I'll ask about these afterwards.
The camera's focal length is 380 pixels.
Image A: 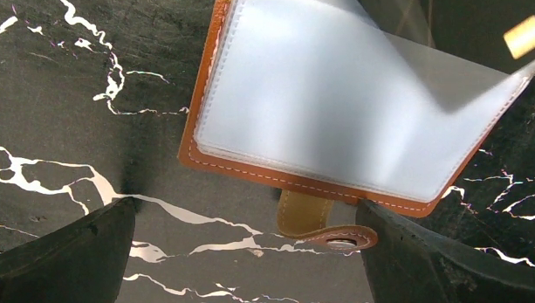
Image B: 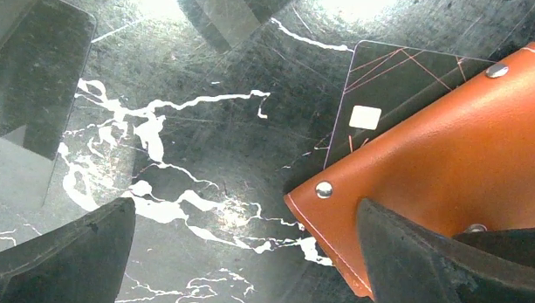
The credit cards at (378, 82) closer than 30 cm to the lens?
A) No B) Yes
B) Yes
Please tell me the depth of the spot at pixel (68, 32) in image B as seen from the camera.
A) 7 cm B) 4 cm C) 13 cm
C) 13 cm
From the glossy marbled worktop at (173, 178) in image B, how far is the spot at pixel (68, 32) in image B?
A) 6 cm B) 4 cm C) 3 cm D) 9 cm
A) 6 cm
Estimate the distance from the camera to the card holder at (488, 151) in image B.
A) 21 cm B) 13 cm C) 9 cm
B) 13 cm
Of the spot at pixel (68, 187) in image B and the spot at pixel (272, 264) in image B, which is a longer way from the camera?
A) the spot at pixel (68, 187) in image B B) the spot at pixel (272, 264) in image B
B) the spot at pixel (272, 264) in image B
